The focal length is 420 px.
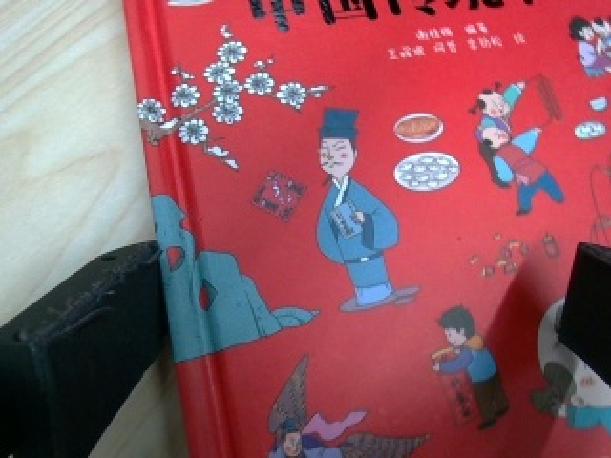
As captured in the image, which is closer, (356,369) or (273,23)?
(356,369)

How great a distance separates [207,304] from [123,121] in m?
0.06

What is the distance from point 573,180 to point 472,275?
0.125 feet

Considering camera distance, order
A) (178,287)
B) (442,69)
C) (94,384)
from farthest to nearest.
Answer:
(442,69), (178,287), (94,384)

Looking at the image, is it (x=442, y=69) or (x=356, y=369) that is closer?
(x=356, y=369)

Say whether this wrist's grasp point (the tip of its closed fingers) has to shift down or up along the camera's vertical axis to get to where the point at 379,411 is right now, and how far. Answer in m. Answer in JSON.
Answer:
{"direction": "down", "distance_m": 0.029}

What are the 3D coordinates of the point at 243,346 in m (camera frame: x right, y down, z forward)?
(-0.012, 0.024, 0.084)

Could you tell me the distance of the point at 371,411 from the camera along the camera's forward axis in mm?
81

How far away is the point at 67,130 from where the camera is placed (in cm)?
11.0

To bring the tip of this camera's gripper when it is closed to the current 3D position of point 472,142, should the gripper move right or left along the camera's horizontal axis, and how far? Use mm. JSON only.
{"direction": "right", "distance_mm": 26}

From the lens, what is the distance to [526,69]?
109 millimetres

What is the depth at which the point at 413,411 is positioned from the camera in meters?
0.08

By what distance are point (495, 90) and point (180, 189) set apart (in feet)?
0.27

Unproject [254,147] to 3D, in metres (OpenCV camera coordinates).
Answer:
(-0.011, -0.019, 0.096)

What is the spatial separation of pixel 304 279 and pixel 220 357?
0.075 feet

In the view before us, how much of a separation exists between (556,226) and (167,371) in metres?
0.09

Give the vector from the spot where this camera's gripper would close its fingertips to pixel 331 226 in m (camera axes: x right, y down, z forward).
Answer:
(-0.010, -0.008, -0.021)

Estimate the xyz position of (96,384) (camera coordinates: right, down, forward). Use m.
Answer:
(-0.032, 0.024, 0.064)

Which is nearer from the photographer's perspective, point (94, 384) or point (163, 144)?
point (94, 384)

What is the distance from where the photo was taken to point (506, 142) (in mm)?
100

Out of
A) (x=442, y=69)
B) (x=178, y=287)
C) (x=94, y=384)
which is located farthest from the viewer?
(x=442, y=69)

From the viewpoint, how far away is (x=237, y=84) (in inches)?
3.94

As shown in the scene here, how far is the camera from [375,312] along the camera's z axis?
87 mm

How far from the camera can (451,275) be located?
0.295 ft

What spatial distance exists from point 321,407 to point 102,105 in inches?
3.72

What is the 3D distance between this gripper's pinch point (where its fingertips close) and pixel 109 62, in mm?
88

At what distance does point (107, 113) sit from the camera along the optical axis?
113mm
